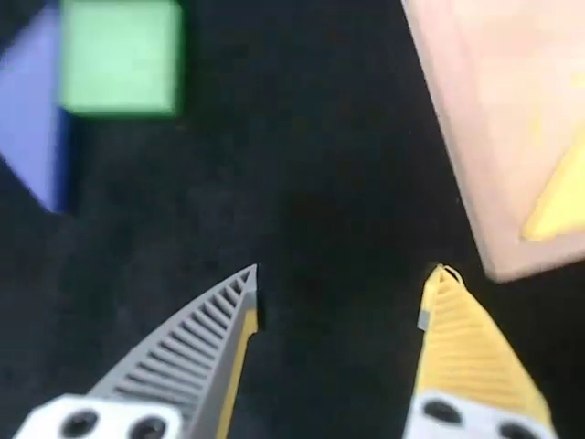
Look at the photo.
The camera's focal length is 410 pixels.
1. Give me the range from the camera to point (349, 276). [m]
0.145 metres
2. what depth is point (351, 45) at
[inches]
5.4 inches
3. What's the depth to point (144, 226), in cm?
14.8 centimetres
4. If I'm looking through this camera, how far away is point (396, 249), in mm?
143 millimetres
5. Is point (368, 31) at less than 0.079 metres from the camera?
no
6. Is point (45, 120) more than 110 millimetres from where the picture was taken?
yes
